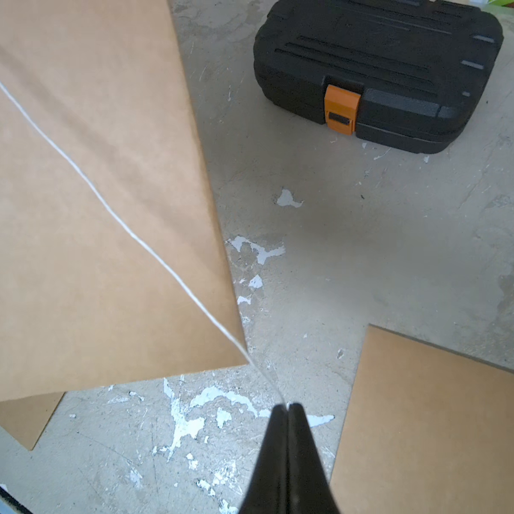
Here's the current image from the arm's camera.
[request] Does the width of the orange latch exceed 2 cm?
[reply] Yes
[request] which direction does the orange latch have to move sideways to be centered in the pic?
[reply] Left
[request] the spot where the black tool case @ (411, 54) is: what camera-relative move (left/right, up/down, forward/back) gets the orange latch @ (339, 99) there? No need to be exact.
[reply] Right by 7 cm; up by 4 cm; back by 1 cm
